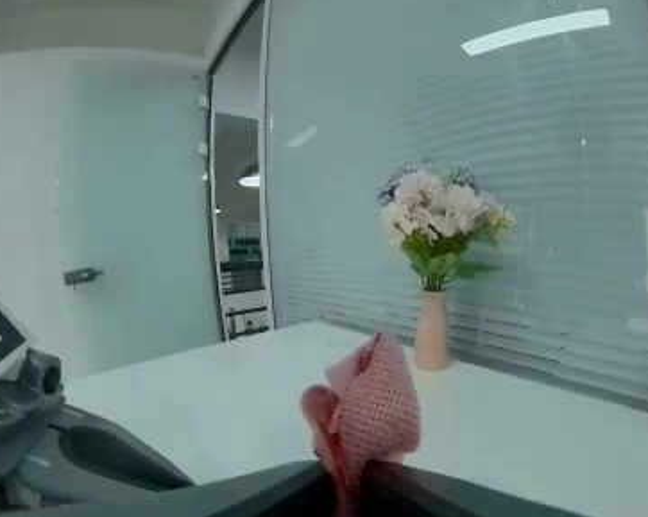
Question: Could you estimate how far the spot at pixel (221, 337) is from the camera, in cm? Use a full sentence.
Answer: The range from the camera to the spot at pixel (221, 337) is 172.2 centimetres.

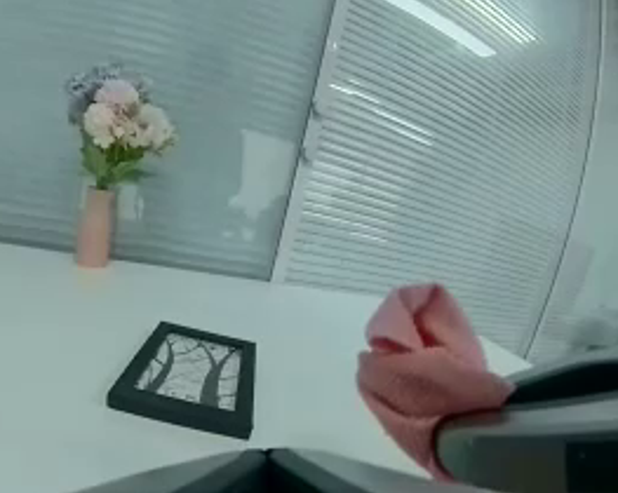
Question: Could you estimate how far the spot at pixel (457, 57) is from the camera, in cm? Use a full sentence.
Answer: The range from the camera to the spot at pixel (457, 57) is 81.5 centimetres.

